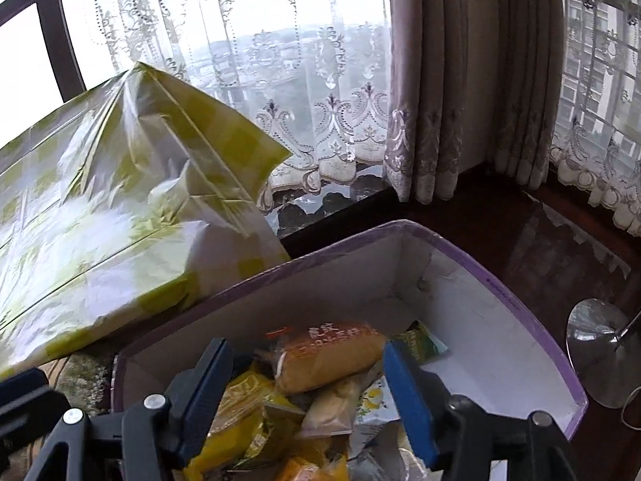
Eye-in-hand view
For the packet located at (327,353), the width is 5.2 centimetres.
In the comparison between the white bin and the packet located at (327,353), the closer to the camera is the packet.
